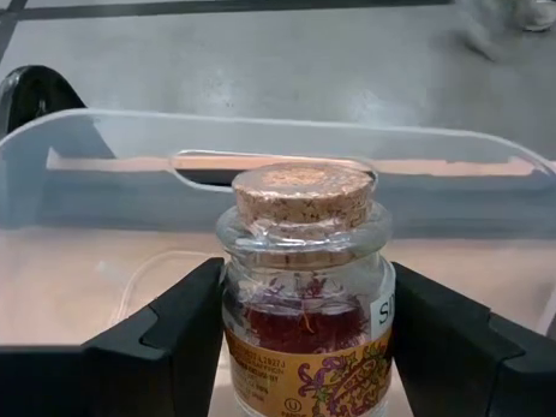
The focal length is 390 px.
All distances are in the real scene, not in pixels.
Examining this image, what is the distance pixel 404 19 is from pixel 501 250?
157.4 cm

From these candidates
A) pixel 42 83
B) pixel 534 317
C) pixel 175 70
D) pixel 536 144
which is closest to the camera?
pixel 534 317

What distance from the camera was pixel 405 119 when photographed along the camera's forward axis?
129.9 centimetres

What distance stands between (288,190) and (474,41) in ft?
5.44

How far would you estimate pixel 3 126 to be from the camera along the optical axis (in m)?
0.16

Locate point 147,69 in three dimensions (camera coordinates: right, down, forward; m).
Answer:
(-0.494, -0.523, 1.437)

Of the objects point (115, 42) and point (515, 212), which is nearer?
point (515, 212)

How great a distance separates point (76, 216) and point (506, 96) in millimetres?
1484

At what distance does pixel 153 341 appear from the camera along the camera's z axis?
2.38 inches

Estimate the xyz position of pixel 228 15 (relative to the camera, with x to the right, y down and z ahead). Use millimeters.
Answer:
(-200, -778, 1558)

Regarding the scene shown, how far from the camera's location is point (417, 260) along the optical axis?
169 millimetres

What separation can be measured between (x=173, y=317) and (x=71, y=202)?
0.13 meters

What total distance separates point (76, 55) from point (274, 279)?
5.661ft

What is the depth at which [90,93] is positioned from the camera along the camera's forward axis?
54.76 inches

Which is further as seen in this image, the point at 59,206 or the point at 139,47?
the point at 139,47

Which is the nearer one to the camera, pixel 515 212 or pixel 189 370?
pixel 189 370

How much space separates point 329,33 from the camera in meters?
1.49

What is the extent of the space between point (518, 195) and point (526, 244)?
0.02 m

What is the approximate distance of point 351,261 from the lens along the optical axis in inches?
3.00

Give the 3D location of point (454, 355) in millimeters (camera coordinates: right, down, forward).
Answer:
(30, 25, 68)

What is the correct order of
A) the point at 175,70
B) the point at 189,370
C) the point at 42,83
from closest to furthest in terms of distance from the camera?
1. the point at 189,370
2. the point at 42,83
3. the point at 175,70

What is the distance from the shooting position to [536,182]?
15.9cm

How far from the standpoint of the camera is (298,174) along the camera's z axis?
0.09 m
